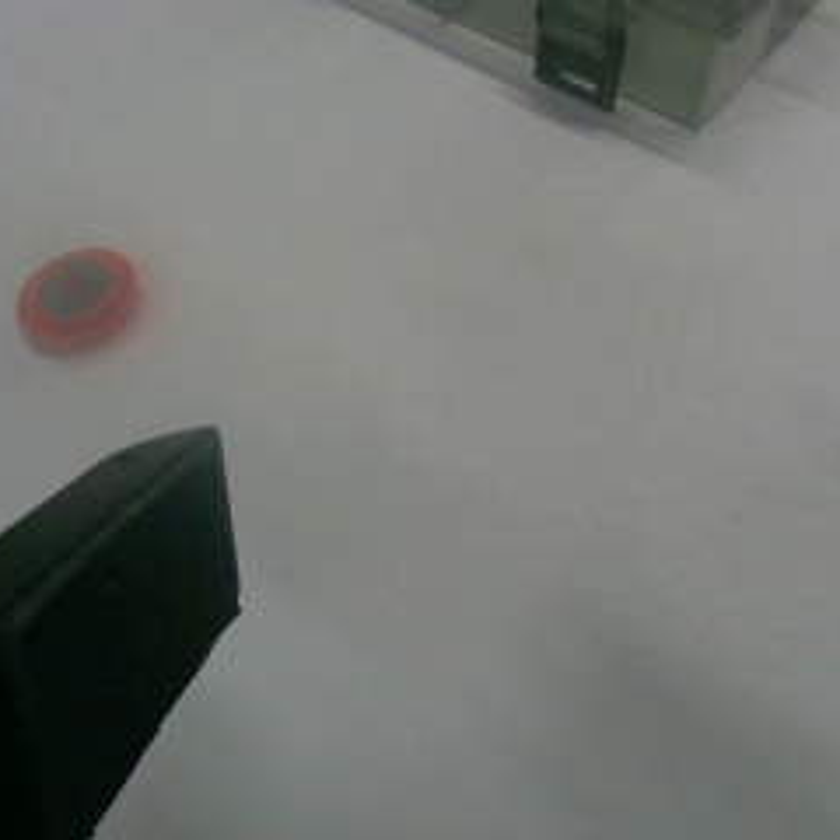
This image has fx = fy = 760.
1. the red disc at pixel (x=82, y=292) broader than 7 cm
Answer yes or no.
No
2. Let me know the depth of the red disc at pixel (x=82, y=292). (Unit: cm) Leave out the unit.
18.9
